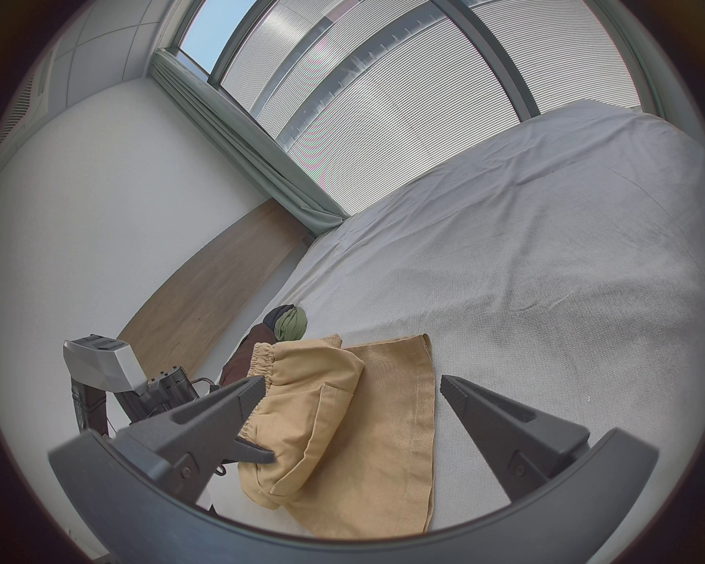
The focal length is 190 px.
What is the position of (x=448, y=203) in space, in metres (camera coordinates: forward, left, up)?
(0.465, -0.267, 0.218)

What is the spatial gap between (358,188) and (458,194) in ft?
2.81

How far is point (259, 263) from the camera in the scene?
110.2 cm

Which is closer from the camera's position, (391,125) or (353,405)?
(353,405)

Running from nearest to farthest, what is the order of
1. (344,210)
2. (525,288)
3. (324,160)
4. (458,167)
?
(525,288) → (458,167) → (324,160) → (344,210)

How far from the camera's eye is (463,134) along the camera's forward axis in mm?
785

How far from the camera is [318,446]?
0.486 feet

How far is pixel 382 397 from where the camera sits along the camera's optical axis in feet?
0.70

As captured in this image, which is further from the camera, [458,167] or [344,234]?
[344,234]

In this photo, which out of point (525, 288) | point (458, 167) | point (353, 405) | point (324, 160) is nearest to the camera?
point (525, 288)

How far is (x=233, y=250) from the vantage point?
1007 millimetres

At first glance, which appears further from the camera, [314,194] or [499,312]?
[314,194]

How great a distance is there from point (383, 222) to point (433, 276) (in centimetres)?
45.7

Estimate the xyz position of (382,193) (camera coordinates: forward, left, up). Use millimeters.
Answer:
(1165, -201, 583)

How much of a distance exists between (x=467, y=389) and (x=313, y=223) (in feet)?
4.44

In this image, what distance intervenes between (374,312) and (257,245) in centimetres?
104.8

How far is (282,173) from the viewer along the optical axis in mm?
1138

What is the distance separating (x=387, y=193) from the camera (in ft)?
3.79

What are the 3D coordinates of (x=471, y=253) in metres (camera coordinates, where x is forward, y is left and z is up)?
(0.283, -0.199, 0.049)

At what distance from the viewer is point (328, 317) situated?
45.6 centimetres

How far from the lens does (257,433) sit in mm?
141

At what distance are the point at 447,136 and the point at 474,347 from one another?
3.795 feet

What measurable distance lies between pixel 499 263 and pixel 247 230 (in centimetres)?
127.6
